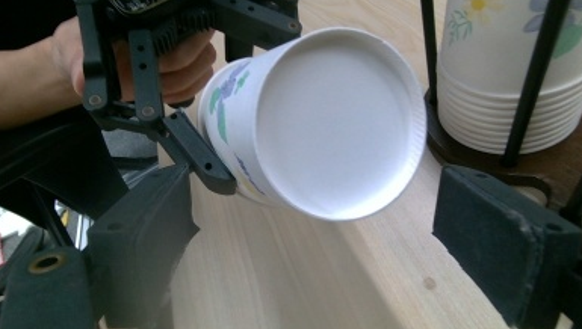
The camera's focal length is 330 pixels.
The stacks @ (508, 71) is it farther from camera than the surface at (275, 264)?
No.
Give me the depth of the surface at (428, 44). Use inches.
~7.7 inches.
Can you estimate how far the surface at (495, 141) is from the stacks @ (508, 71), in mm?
~46 millimetres.
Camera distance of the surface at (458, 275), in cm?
~17.1 centimetres.
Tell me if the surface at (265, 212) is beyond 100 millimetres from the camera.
Yes.
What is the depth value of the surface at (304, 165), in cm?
~8.9 centimetres.
